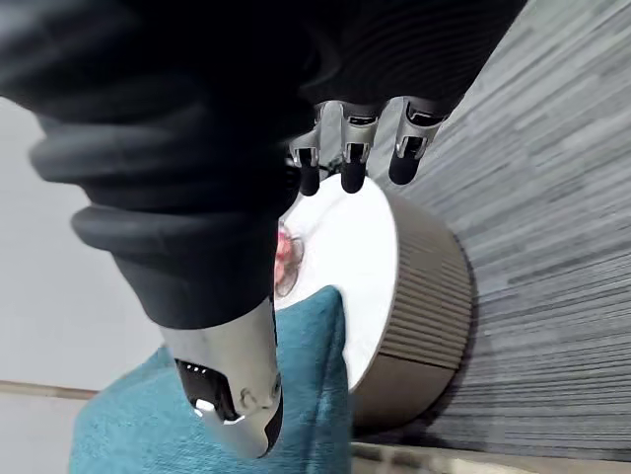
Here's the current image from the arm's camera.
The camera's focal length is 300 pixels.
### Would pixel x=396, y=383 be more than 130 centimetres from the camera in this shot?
no

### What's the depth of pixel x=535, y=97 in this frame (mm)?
703 millimetres

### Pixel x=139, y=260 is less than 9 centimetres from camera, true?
yes

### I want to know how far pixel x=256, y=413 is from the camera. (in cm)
7.8 centimetres

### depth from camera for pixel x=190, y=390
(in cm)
7.3 centimetres

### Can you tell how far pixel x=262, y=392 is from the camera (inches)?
3.1 inches

